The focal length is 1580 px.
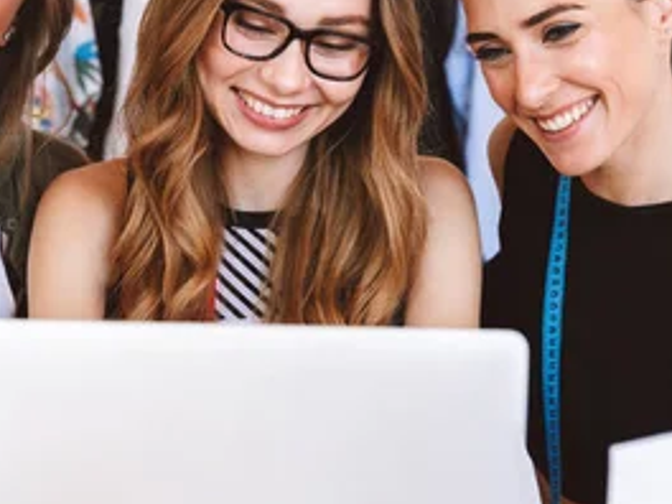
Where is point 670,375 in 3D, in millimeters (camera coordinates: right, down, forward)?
(355, 131, 1694)

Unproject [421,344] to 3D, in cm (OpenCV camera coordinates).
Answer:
(5, 5, 93)

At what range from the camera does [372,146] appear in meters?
1.70

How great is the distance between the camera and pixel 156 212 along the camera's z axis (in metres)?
1.67

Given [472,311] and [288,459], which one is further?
[472,311]

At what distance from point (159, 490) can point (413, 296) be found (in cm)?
84

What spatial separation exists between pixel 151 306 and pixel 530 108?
0.45 m

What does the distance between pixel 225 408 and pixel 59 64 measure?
1.55 metres

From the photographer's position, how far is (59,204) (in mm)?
1681

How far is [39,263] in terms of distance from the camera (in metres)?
1.67

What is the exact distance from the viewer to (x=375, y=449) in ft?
3.08

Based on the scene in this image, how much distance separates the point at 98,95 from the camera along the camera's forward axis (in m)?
2.42

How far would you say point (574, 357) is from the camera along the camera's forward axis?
1.75 metres

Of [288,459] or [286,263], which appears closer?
[288,459]

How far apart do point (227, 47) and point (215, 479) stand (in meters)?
0.75

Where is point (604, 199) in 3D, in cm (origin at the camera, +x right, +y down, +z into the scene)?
(30, -6, 179)

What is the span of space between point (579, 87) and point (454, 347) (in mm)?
783

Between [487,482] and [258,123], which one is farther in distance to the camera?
[258,123]

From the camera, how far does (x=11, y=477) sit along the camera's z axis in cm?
94

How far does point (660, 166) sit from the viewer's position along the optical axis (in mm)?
1745

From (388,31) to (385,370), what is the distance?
0.75 m
